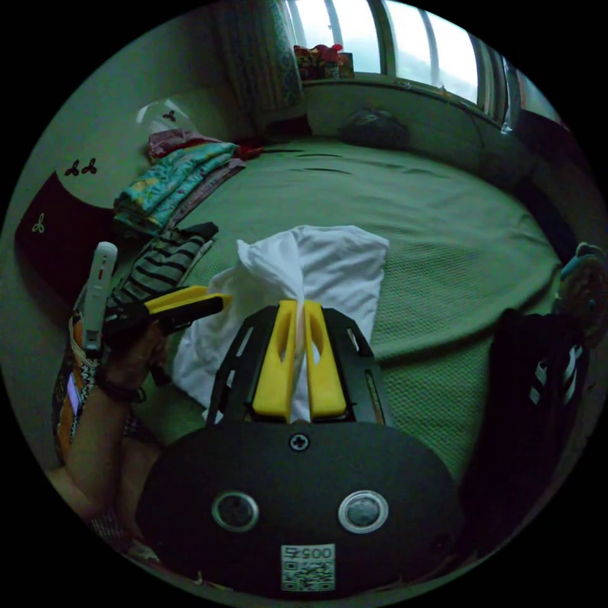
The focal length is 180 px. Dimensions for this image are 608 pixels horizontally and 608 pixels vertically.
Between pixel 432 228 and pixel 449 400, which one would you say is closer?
pixel 449 400

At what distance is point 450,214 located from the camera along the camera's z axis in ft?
1.130

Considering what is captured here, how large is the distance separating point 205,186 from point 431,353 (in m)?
0.814

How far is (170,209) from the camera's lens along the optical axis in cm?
40.7

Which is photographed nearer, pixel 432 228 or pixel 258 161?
pixel 432 228

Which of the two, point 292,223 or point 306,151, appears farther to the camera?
point 306,151

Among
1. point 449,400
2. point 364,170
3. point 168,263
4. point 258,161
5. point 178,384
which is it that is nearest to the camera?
point 449,400

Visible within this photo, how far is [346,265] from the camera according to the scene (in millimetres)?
262

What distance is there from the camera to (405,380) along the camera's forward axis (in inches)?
7.80

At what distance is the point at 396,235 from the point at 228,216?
412mm

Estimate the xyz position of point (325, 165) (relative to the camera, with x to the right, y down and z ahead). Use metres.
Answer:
(0.070, -0.524, 0.527)

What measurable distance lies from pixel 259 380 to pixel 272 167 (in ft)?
2.613

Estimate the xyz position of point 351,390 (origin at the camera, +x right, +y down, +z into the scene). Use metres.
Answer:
(0.018, 0.032, 0.065)

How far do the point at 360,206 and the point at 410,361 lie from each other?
1.136ft

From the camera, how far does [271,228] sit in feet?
1.161

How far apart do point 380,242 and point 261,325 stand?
0.822 feet

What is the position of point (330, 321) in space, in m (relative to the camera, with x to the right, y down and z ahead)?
(0.013, 0.007, 0.097)

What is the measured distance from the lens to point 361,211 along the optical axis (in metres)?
0.355

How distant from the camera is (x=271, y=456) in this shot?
41mm

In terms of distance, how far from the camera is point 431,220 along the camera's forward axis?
0.330 m

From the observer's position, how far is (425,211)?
34.8 centimetres

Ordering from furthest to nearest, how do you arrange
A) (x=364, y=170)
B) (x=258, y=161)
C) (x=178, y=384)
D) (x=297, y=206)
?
(x=258, y=161) → (x=364, y=170) → (x=297, y=206) → (x=178, y=384)

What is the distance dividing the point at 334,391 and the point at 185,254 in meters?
0.378
